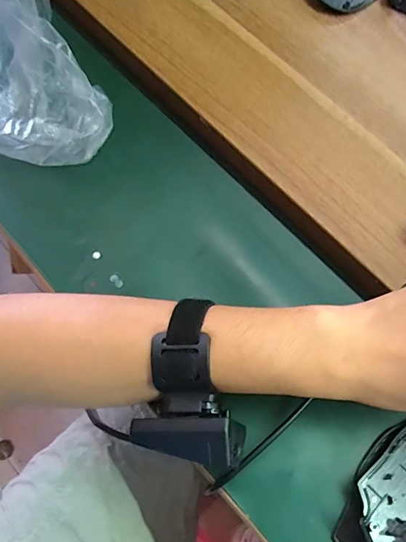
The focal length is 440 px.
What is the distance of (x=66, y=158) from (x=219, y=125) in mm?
131

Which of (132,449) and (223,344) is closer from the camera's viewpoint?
(223,344)

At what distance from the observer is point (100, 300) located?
30.4 cm

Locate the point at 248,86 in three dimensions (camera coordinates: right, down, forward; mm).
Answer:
(41, -151, 401)

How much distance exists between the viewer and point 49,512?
1.354 feet

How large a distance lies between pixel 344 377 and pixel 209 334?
8.3cm

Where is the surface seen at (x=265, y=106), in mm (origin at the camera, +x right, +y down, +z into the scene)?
(54, -132, 390)

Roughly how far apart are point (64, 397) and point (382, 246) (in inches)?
9.83

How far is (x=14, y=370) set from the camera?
0.28 metres

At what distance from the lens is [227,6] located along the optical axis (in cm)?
44.9

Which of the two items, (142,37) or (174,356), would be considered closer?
(174,356)

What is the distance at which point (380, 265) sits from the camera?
32.3 cm

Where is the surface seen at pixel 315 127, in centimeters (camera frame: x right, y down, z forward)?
(9.4, -11.4, 37.8)

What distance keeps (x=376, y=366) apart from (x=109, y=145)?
0.30 metres

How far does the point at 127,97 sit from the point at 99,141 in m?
0.07

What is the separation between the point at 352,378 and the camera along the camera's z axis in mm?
238

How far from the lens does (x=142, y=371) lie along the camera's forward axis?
273mm

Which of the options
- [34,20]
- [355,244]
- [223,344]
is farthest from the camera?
[34,20]

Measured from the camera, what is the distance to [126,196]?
39.4 cm

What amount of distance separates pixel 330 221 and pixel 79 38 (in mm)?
305

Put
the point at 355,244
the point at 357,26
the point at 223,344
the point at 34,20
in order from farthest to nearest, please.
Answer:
the point at 357,26, the point at 34,20, the point at 355,244, the point at 223,344

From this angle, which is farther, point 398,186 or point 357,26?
point 357,26

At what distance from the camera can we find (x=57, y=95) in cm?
38.3
